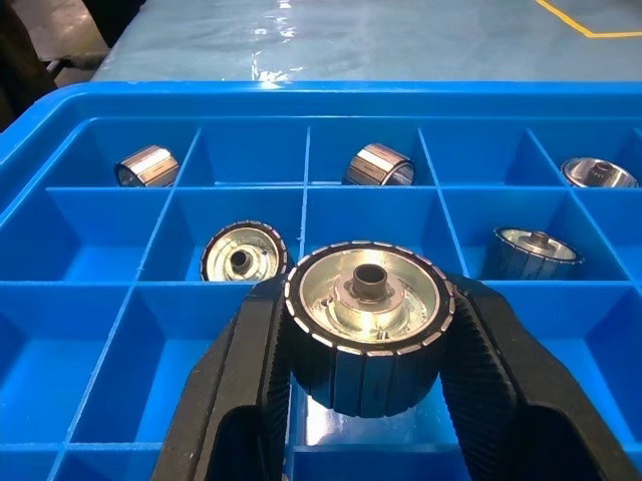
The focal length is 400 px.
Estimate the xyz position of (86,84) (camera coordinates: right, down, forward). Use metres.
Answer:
(-0.114, -0.079, 0.196)

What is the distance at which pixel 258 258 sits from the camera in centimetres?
15.9

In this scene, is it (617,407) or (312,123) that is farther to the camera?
(312,123)

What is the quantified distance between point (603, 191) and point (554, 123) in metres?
0.045

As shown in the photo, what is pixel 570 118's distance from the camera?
0.634 ft

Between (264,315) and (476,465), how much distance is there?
0.048m

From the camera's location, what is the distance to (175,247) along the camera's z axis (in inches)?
6.79

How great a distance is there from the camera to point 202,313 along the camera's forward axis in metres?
0.151

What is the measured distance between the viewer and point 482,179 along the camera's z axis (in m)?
0.218

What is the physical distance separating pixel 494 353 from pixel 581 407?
14 mm

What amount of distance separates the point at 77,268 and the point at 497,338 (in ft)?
0.620

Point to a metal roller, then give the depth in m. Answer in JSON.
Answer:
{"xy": [366, 321], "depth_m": 0.076}

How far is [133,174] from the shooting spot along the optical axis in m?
0.184

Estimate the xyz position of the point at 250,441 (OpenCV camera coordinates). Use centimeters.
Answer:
(-1.0, 3.1, 6.1)

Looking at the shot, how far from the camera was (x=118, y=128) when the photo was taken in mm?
199

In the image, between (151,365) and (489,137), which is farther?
(489,137)

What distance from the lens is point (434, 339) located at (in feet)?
0.240

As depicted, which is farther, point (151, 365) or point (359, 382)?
point (151, 365)
